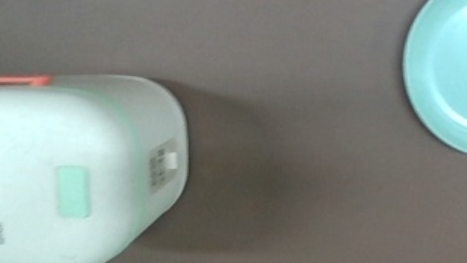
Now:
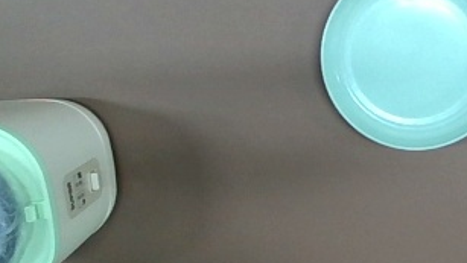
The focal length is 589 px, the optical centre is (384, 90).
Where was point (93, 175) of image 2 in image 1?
[172, 154]
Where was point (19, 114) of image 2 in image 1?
[108, 87]
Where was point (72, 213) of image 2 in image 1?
[152, 189]
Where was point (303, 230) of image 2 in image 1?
[367, 230]
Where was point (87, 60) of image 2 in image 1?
[171, 42]
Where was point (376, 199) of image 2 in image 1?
[443, 205]
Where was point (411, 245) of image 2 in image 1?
out of view
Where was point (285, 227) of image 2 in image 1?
[349, 225]
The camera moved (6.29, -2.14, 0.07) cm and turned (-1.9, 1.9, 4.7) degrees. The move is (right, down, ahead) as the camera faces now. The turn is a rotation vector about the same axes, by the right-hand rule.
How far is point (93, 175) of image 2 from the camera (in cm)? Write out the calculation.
In image 1: (172, 154)
Lens distortion: small
With the camera's turn undone = (172, 154) rotated by (1.9, -1.9, -4.7) degrees = (156, 153)
Shift in x = 156 - 93 = 63 px
Pixels from centre = 156 - 384 = -228 px
Depth = (focal length * move right - pixels from centre * move ahead) / shift = (589 * 6.29 - (-228) * 0.07) / 63 = (3704.81 - (-15.96)) / 63 = 3720.77 / 63 = 59.1 cm
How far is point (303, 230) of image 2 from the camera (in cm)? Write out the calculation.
In image 1: (367, 230)
Lens distortion: small
With the camera's turn undone = (367, 230) rotated by (1.9, -1.9, -4.7) degrees = (358, 211)
Shift in x = 358 - 303 = 55 px
Pixels from centre = 358 - 384 = -26 px
Depth = (focal length * move right - pixels from centre * move ahead) / shift = (589 * 6.29 - (-26) * 0.07) / 55 = (3704.81 - (-1.82)) / 55 = 3706.63 / 55 = 67.4 cm
